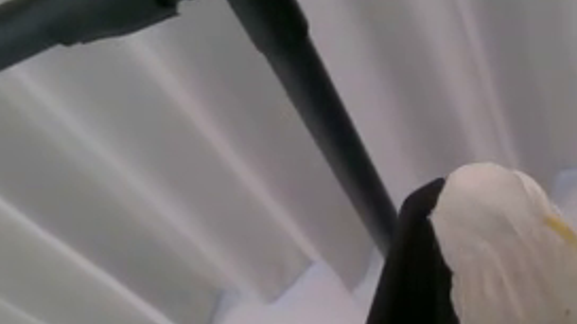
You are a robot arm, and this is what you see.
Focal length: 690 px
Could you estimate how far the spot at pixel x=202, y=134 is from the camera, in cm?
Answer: ~119.7cm
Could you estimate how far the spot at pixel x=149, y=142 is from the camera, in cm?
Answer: ~117.5cm
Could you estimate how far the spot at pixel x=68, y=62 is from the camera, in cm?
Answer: ~103.1cm
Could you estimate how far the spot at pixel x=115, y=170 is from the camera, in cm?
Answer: ~119.7cm
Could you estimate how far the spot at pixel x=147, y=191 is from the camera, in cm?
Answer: ~124.7cm
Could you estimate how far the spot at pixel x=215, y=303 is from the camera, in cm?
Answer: ~156.8cm
